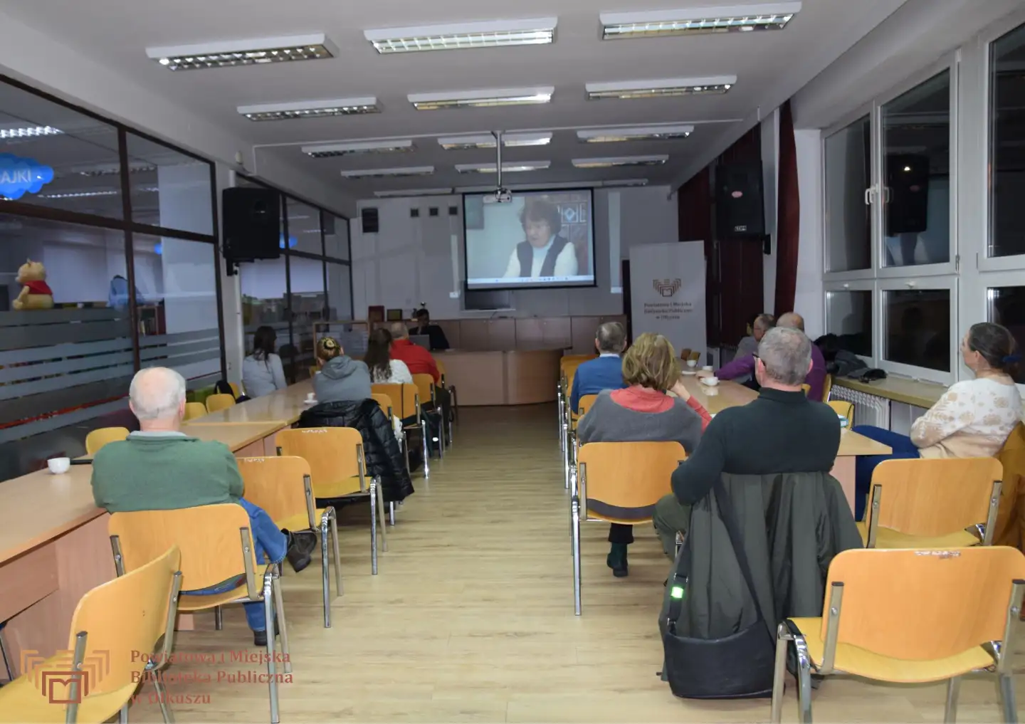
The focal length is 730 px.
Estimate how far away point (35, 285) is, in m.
5.043
